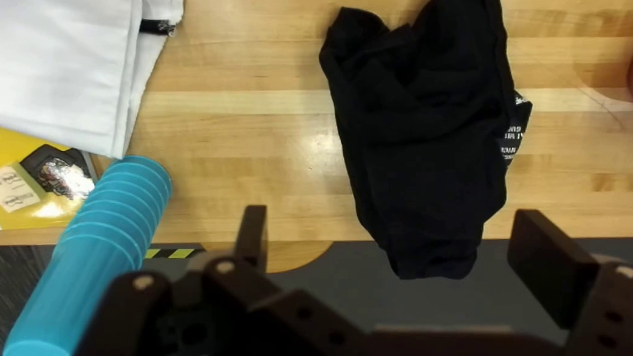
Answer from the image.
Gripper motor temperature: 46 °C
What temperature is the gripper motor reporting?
46 °C
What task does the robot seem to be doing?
Possibly picking up or folding fabric
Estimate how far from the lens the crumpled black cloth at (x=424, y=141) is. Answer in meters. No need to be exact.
0.36
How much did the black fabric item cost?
Can't tell from the photo.
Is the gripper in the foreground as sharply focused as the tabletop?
No, the gripper looks blurry while the tabletop is clearer.
